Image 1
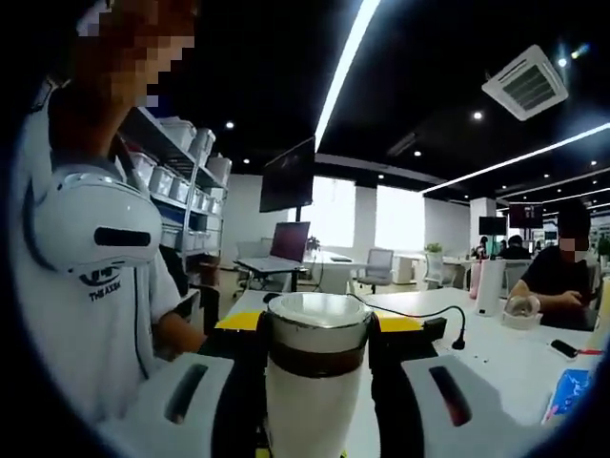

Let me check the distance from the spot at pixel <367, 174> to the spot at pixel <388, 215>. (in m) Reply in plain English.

A straight line from the spot at pixel <367, 174> to the spot at pixel <388, 215> would be 1.26 m long.

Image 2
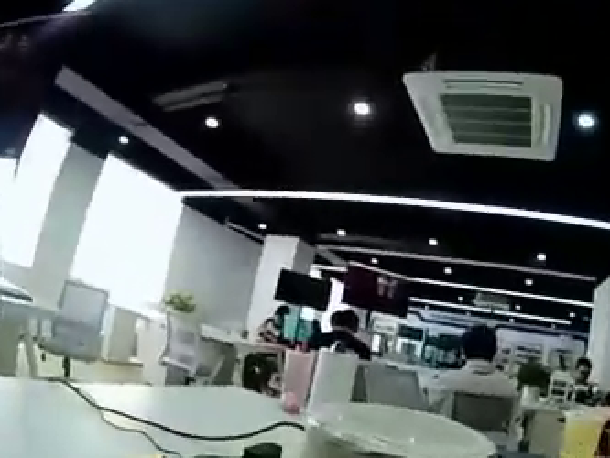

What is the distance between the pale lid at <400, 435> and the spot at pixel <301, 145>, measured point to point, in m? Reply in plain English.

In the real scene, the pale lid at <400, 435> and the spot at pixel <301, 145> are separated by 4.27 m, point to point.

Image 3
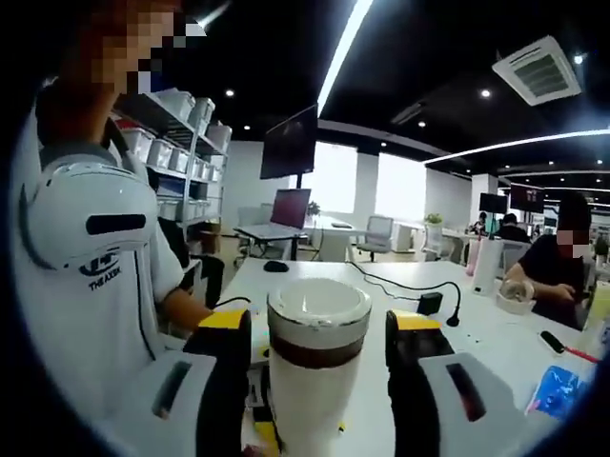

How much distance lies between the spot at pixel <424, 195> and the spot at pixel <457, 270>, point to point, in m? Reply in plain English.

The distance separating the spot at pixel <424, 195> and the spot at pixel <457, 270> is roughly 5.21 m.

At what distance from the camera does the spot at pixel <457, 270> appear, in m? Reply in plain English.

In this image, the depth of the spot at pixel <457, 270> is roughly 0.89 m.

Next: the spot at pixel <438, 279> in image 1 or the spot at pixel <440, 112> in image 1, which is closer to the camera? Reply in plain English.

Of the spot at pixel <440, 112> in image 1 and the spot at pixel <438, 279> in image 1, the one nearer the lens is the spot at pixel <440, 112> in image 1.

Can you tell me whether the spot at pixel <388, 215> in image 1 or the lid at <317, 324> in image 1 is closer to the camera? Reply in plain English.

Depth-wise, of the spot at pixel <388, 215> in image 1 and the lid at <317, 324> in image 1, the nearer is the lid at <317, 324> in image 1.

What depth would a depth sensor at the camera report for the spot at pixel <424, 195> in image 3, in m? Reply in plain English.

The estimated depth of the spot at pixel <424, 195> in image 3 from the camera is 5.35 m.

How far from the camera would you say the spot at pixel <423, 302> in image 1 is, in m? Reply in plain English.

The distance between the lens and the spot at pixel <423, 302> in image 1 is 0.77 m.

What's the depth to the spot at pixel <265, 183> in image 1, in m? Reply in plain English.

From where the picture was taken, the spot at pixel <265, 183> in image 1 is about 1.37 m away.

